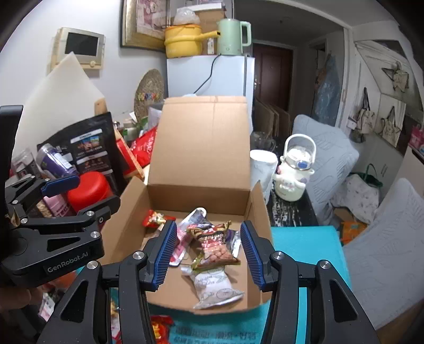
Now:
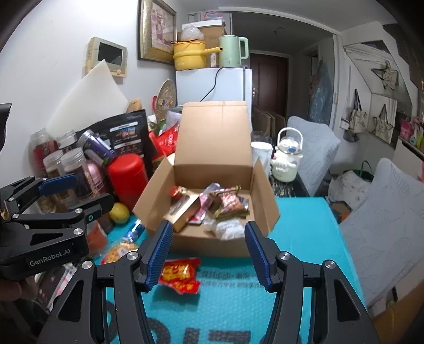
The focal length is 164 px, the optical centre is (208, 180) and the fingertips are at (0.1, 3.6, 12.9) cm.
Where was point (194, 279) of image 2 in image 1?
[166, 340]
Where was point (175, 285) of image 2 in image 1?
out of view
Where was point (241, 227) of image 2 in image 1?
[226, 281]
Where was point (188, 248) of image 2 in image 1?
[158, 304]
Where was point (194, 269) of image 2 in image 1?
[165, 329]
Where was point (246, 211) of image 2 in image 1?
[235, 261]
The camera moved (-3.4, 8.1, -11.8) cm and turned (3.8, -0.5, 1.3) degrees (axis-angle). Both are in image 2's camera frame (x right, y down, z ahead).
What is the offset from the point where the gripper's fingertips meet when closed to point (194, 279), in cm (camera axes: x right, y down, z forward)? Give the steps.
In image 1: (166, 340)
Lens distortion: too large to triangulate
Depth ≈ 26.3 cm
Right of the camera ≈ -2.6 cm
Down from the camera ≈ 18.5 cm
From the fingertips = (right, down, depth) - fingertips = (-2.6, 18.5, 26.3) - (0.1, 3.6, 12.9) = (-2.7, 14.9, 13.4) cm
Between the fingers? no
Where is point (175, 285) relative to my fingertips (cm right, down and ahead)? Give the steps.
In image 1: out of view, so can't triangulate
Depth ≈ 23.4 cm
Right of the camera ≈ -5.6 cm
Down from the camera ≈ 18.0 cm
From the fingertips = (right, down, depth) - fingertips = (-5.6, 18.0, 23.4) - (0.1, 3.6, 12.9) = (-5.7, 14.4, 10.5) cm
Between the fingers? no
